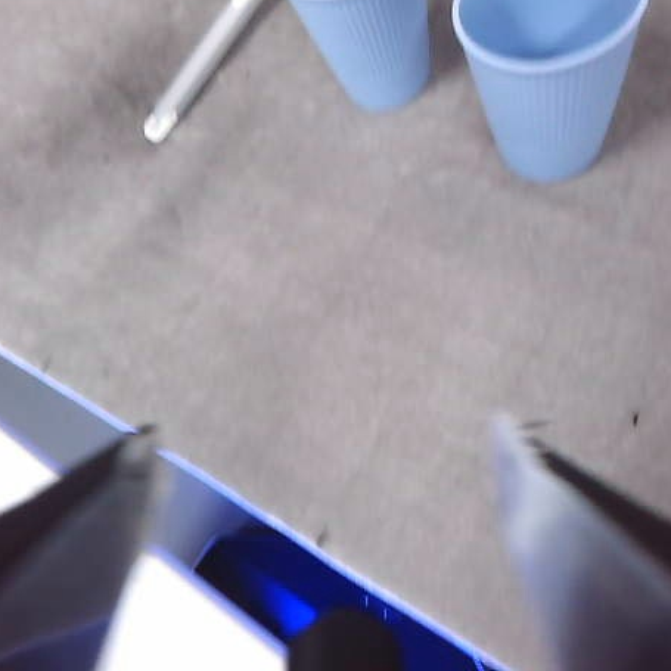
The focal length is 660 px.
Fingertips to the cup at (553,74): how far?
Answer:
approx 21 centimeters
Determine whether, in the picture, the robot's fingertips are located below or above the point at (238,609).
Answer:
In the picture, the robot's fingertips are above the point at (238,609).
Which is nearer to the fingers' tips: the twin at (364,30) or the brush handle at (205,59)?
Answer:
The twin, it's closer.
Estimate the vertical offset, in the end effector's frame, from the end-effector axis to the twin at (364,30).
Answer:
You'd move 9 centimeters up.
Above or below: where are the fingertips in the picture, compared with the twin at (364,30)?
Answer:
In the picture, the fingertips are below the twin at (364,30).
